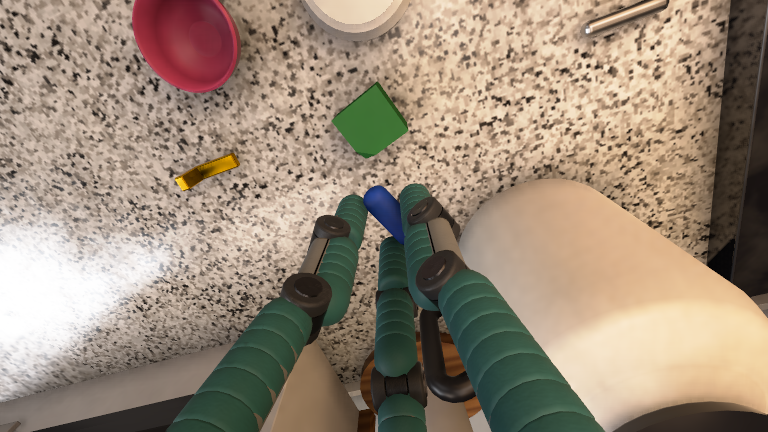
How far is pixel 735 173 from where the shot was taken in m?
0.33

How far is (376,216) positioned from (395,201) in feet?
0.04

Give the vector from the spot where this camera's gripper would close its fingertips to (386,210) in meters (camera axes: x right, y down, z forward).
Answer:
(0.000, -0.009, -0.005)

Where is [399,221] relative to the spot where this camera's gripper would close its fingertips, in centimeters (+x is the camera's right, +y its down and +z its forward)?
(0.6, -0.4, -0.2)

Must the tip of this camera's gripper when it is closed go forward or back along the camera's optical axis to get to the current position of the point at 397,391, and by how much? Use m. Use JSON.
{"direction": "back", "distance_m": 0.057}

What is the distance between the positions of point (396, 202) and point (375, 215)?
0.49 inches

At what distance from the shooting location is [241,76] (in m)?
0.33

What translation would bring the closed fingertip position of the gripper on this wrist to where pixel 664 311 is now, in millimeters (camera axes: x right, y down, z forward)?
(159, 48, 21)

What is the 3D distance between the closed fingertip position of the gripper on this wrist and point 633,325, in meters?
0.16

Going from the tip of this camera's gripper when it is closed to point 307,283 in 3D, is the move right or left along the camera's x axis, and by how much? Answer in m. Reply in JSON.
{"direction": "left", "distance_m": 0.025}

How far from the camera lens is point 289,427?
0.37 meters

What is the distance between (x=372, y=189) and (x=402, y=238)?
0.097 ft

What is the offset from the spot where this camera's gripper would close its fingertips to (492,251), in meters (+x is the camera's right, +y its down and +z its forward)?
(0.100, 0.027, 0.139)

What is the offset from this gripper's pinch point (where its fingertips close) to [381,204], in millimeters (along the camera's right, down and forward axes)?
(-3, -12, -6)

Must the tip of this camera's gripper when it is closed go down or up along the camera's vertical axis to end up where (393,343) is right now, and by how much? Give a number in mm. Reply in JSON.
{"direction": "down", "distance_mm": 39}

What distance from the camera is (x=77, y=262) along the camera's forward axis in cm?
43.3

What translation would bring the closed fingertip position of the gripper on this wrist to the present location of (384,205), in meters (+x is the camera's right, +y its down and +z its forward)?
(-0.001, -0.012, -0.006)

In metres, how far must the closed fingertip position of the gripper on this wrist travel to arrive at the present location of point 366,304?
0.31

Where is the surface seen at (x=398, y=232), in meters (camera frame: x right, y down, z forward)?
(0.007, 0.008, 0.167)

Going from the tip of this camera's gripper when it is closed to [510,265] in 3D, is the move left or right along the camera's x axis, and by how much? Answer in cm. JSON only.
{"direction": "right", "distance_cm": 10.4}
